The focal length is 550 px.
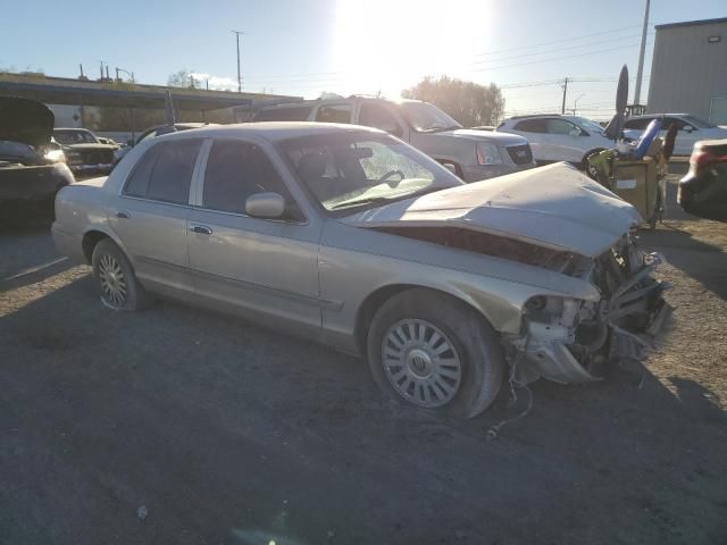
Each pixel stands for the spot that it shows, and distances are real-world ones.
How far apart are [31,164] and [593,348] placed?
9273 mm

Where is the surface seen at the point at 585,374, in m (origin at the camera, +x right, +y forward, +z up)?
(1.13, 2.81, -0.52)

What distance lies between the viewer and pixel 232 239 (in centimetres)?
378

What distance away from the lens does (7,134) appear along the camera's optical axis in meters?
9.20

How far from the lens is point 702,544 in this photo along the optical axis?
2189 millimetres

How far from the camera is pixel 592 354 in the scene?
294cm

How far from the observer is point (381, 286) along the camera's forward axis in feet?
10.3

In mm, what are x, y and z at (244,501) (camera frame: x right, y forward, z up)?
(-535, 2496, -1032)

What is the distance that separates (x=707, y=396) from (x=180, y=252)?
366 cm

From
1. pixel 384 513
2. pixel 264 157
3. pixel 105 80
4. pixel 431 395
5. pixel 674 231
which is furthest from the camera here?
pixel 105 80

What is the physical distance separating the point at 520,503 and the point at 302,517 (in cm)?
96

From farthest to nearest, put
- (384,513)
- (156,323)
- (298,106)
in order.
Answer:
(298,106), (156,323), (384,513)

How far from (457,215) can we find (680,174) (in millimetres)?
16097

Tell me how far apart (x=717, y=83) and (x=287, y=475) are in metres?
31.2

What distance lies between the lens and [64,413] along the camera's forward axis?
327 centimetres

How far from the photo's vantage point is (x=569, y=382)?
9.43 ft

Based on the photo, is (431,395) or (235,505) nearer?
(235,505)

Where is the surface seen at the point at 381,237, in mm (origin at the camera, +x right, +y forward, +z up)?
(101, 3166, 198)

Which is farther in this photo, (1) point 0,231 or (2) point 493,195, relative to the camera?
(1) point 0,231

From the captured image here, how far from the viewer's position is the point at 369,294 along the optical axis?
126 inches

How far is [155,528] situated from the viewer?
234cm

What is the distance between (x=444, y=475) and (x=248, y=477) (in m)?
0.94
